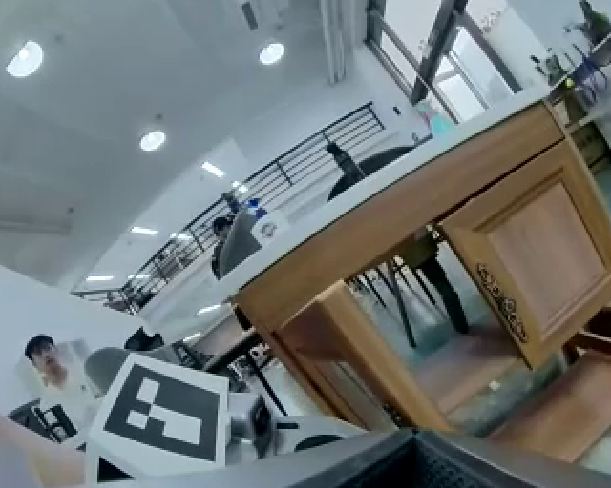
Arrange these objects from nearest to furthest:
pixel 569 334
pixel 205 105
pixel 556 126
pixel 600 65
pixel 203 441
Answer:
pixel 203 441 < pixel 569 334 < pixel 556 126 < pixel 600 65 < pixel 205 105

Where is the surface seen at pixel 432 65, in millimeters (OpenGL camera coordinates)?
(1717, 2870, -3972)

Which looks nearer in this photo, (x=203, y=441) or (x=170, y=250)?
(x=203, y=441)

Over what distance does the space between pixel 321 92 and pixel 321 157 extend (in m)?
1.51

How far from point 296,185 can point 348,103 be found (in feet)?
7.04

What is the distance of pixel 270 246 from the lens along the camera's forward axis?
1.348ft

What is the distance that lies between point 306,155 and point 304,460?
669.7 centimetres

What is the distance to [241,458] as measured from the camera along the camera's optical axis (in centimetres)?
14.5

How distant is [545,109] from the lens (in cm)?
34.8

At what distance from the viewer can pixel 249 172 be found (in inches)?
259.51

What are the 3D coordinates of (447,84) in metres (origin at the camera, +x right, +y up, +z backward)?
(2.028, 2.651, -4.053)

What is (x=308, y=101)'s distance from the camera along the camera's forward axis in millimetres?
6457

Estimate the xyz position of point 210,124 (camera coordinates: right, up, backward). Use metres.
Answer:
(-2.062, 2.473, -6.355)

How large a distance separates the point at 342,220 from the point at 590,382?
2.242ft

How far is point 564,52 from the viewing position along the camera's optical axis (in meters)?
1.17

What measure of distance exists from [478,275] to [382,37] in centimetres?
620.7

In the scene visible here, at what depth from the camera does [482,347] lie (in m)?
0.44

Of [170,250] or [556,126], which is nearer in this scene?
[556,126]

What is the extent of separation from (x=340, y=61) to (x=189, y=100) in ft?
10.24

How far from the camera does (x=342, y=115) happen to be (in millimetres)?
6340

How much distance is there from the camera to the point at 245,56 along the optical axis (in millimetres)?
5498

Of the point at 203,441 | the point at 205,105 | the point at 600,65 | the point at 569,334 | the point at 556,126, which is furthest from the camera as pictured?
the point at 205,105
